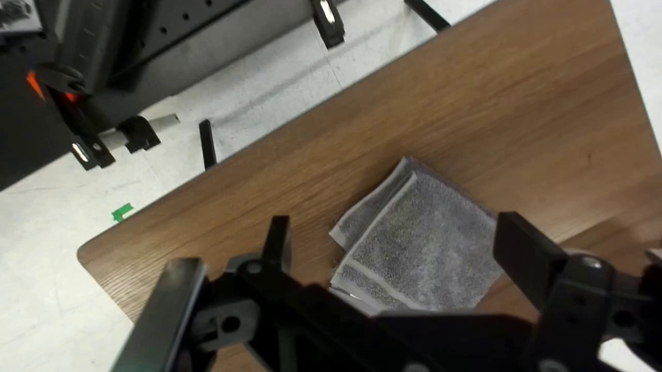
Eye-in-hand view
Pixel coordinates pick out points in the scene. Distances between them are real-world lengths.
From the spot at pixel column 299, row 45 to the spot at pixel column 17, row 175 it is 84.3 cm.
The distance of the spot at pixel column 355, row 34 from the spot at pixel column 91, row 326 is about 136.7 cm.
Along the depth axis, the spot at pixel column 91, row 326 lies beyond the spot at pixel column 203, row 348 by 127.0 cm.
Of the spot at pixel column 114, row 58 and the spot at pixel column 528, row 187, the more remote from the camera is the spot at pixel column 528, row 187.
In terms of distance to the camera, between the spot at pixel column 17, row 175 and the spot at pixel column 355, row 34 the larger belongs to the spot at pixel column 355, row 34.
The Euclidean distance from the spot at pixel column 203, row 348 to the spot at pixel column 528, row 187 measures 41.0 cm.
